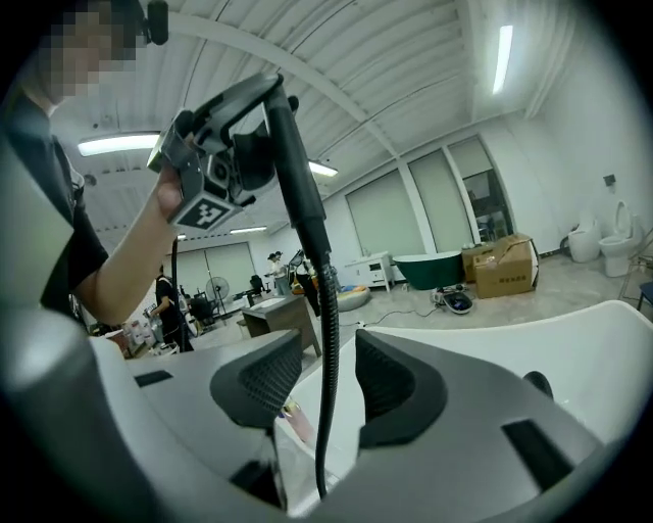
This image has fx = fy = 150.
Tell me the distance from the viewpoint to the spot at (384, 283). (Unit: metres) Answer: roughly 3.089 m
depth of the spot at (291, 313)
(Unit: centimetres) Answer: roughly 145.7 cm
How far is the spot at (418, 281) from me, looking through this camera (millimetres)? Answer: roughly 2509 mm
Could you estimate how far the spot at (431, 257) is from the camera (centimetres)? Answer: roughly 241.0 cm
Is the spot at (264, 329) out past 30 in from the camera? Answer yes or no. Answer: yes
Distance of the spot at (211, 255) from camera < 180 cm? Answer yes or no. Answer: no
